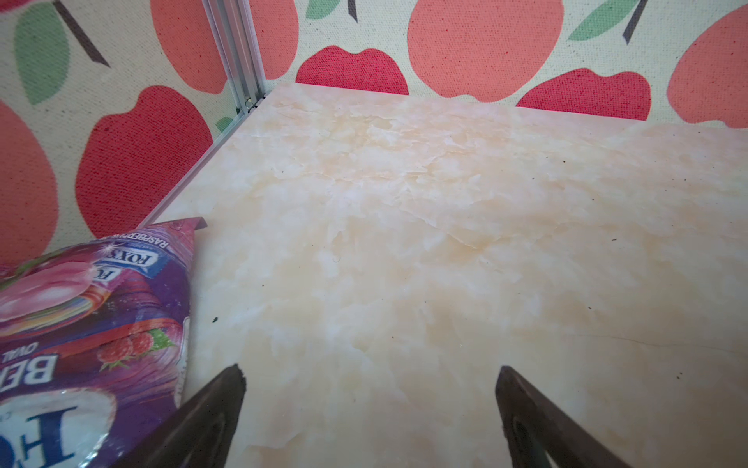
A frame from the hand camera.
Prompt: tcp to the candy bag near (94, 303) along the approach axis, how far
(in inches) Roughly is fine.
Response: 2

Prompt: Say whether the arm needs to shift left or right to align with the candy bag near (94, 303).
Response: left

